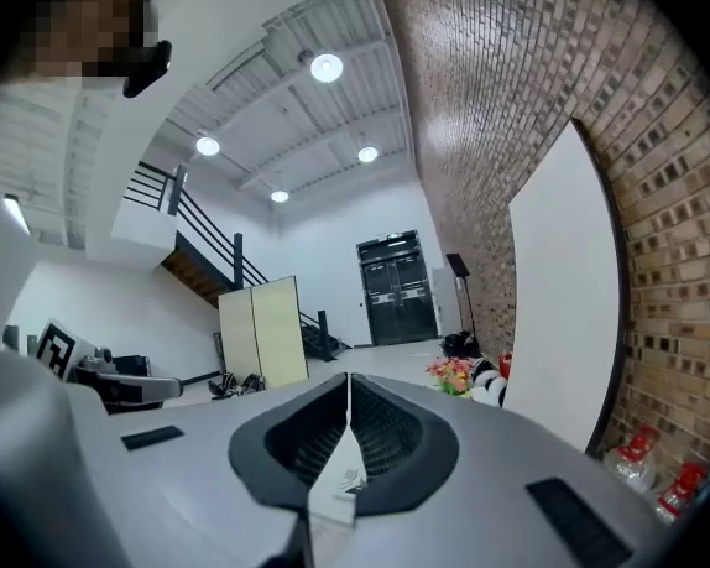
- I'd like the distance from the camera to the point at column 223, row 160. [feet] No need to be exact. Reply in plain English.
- It's 14 ft away.
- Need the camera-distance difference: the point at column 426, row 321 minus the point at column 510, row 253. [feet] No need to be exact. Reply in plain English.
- By about 12 ft.
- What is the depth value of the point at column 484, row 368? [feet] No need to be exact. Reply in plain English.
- Depth: 6 ft.
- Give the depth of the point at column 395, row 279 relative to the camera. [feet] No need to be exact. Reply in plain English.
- It's 18 ft away.
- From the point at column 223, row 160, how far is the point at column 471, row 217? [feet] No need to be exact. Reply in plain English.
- roughly 21 ft
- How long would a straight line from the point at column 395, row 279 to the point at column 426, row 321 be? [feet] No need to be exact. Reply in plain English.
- 5 ft or so.
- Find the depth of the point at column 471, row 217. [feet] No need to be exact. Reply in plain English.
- It's roughly 7 ft from the lens.
